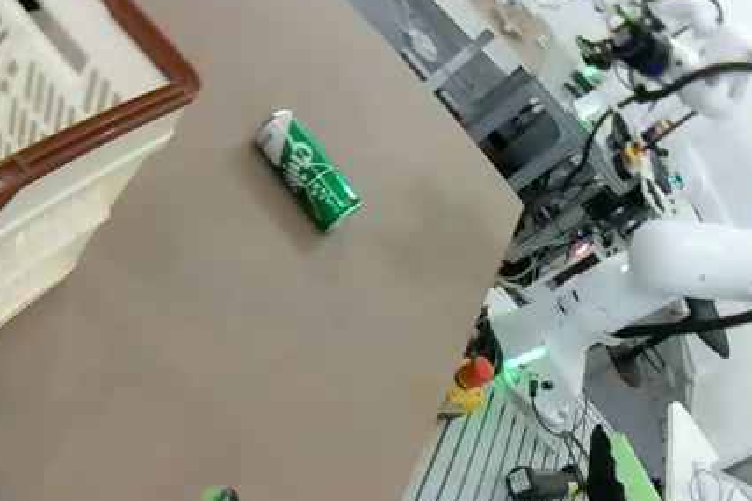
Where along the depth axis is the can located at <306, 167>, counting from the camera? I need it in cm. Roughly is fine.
65

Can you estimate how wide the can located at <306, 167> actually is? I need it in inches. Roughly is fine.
2

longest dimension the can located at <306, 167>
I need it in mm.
131

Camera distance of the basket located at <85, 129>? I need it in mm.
255

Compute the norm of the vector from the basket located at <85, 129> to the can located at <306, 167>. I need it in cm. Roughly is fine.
40

